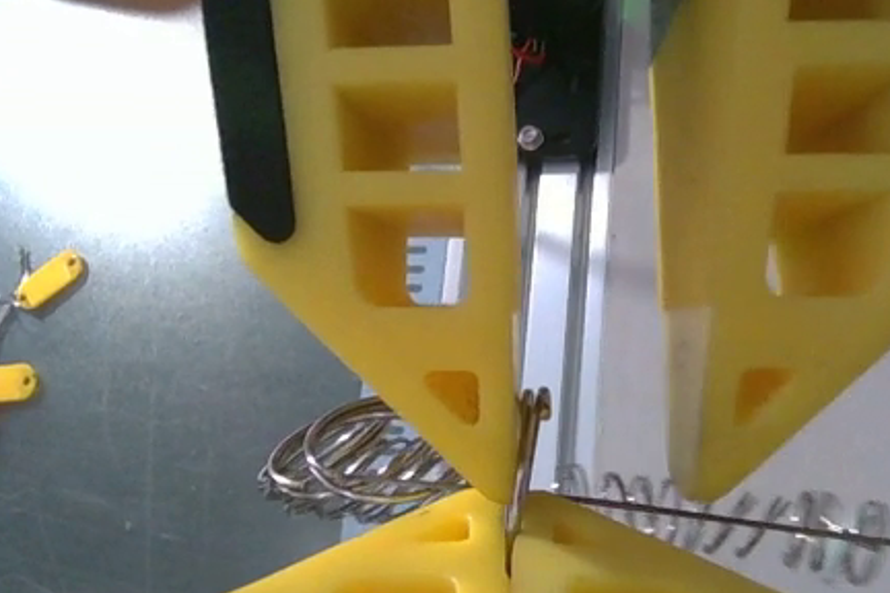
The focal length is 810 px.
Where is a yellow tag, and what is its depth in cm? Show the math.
Pixel: (62, 270)
Opposite edges: (19, 303), (81, 255)
Size in pixels = √((81 − 19)² + (303 − 255)²) = 78 px
Real size ≈ 5.1 cm
Distance from the camera = focal length × real size ÷ size in pixels = 810 × 5.1 ÷ 78 = 53.0 cm
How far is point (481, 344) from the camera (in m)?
0.075
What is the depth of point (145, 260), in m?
0.502
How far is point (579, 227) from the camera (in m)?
0.426
